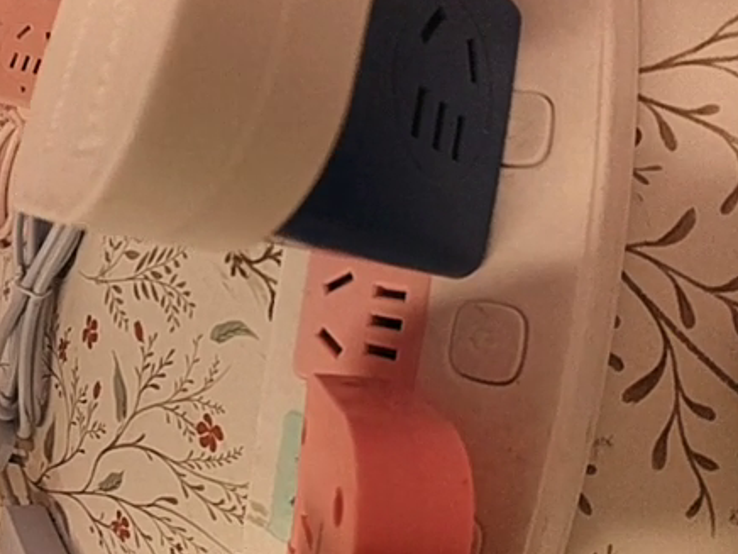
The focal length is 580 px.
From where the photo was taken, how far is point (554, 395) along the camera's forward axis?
0.098 metres

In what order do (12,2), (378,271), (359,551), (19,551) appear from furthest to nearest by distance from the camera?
(19,551) > (12,2) > (378,271) > (359,551)

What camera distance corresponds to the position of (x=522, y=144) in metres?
0.106

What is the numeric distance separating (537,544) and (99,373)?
22.3cm

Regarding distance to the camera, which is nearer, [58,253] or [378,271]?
[378,271]

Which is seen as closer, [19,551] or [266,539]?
[266,539]

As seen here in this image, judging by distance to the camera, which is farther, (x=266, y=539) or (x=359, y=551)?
(x=266, y=539)

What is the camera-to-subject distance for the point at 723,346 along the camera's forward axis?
106mm

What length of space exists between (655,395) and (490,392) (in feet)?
0.135

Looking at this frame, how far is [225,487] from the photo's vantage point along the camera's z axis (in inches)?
7.56

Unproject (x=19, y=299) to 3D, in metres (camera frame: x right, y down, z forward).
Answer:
(-0.185, 0.011, 0.267)

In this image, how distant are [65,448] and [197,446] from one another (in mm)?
125

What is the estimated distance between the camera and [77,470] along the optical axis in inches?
10.35

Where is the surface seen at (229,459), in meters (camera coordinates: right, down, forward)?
(-0.049, 0.064, 0.192)

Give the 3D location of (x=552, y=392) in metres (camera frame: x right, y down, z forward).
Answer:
(0.033, 0.020, 0.099)

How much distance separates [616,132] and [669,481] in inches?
2.92

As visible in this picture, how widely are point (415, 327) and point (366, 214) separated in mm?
43

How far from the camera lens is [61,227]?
10.40 inches

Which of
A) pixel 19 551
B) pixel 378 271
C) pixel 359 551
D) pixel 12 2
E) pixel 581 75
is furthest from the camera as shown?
pixel 19 551

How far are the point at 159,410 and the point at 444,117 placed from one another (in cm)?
18.0

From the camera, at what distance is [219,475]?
0.194 m

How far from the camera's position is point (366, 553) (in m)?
0.068

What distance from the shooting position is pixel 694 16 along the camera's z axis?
113 millimetres
